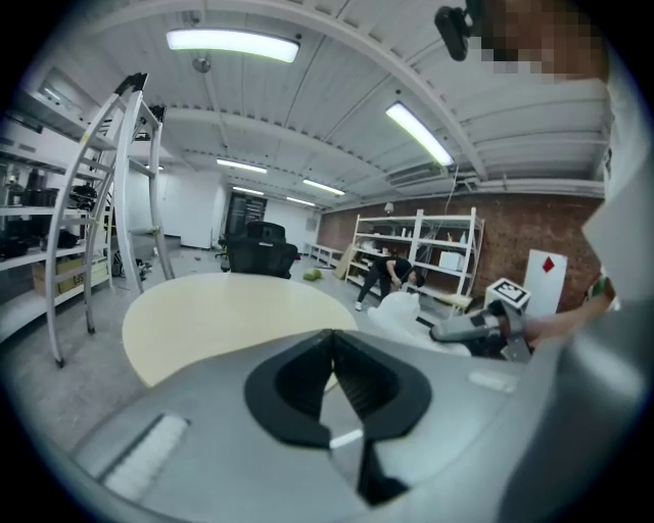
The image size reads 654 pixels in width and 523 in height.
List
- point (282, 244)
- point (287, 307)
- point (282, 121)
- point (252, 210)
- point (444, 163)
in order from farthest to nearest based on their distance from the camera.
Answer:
point (252, 210)
point (282, 121)
point (444, 163)
point (282, 244)
point (287, 307)

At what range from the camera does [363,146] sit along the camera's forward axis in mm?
2188

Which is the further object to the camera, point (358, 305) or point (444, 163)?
point (358, 305)

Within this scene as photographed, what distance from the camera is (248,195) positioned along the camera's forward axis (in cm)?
463.7

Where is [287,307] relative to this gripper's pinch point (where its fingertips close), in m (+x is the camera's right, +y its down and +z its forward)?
(-0.189, 0.177, 0.528)

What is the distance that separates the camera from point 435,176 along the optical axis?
2017 millimetres

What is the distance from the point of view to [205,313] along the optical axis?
43.3 cm

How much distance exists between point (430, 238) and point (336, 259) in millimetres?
2962

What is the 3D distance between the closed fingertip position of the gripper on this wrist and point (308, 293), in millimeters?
773

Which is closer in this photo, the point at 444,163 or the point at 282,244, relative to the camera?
the point at 282,244

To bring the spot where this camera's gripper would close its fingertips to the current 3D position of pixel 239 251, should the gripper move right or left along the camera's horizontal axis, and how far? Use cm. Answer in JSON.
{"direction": "left", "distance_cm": 57.0}

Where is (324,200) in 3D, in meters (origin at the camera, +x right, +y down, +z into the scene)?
(-0.152, -1.791, 4.866)

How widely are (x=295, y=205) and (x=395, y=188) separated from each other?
10.546ft

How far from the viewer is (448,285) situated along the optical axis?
7.301ft

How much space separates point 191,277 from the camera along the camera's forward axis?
0.666 metres

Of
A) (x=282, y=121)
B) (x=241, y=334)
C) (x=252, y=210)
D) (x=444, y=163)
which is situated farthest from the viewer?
(x=252, y=210)

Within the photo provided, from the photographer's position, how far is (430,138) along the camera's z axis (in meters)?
1.184

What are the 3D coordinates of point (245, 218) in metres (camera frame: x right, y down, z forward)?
(-2.788, -1.248, 4.708)

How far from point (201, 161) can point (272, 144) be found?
2.454m

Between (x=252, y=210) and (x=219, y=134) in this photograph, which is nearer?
(x=219, y=134)

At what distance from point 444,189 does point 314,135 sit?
2.468 meters

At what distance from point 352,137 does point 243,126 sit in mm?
1653

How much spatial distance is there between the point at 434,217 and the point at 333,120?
2050 millimetres

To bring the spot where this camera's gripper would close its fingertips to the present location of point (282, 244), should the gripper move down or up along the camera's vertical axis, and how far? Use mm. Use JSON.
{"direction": "up", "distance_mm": 123}

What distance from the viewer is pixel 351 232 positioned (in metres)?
4.682

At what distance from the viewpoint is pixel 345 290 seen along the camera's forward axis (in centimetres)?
324.7

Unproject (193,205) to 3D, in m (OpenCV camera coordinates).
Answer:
(-3.994, -1.462, 3.554)
